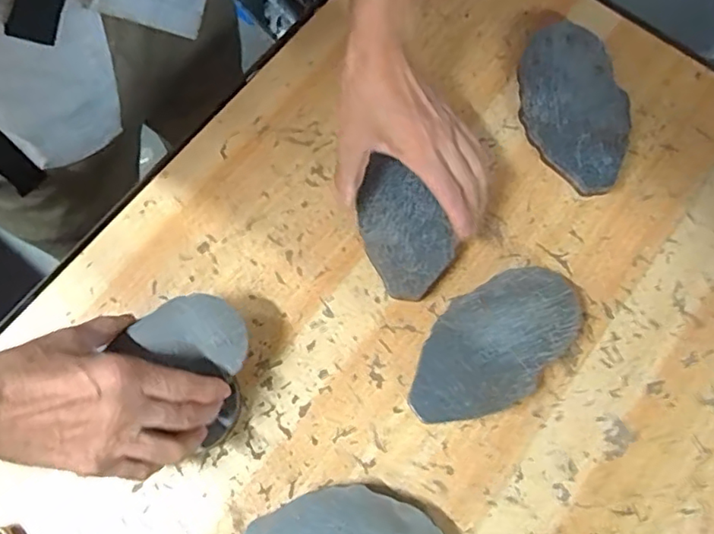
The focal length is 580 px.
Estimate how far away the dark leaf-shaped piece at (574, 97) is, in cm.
54.5
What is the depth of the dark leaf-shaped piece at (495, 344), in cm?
48.1
